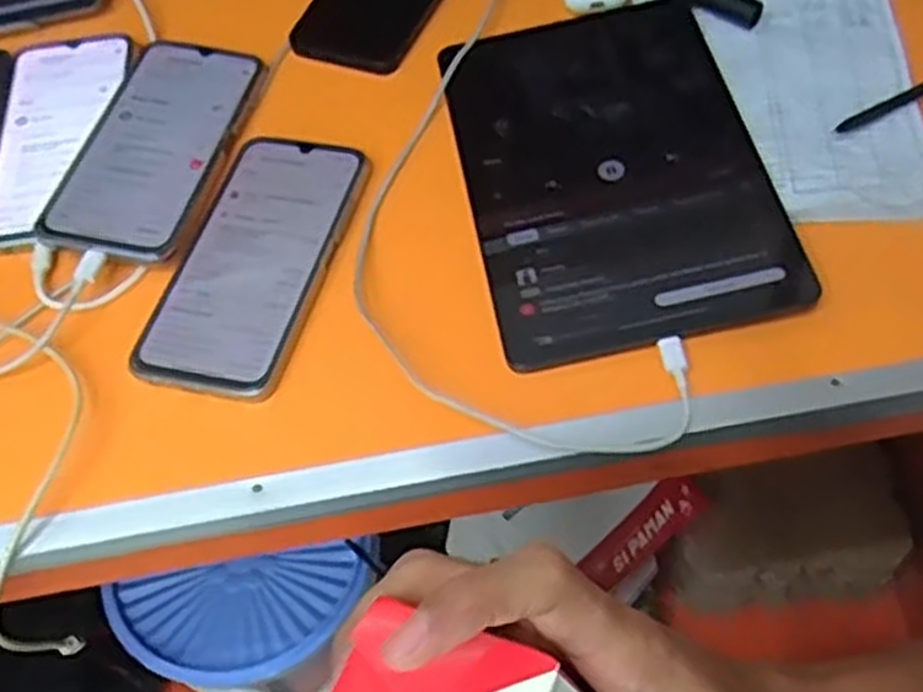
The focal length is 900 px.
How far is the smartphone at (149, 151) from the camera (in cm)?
54.4
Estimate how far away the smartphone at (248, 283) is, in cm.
50.2
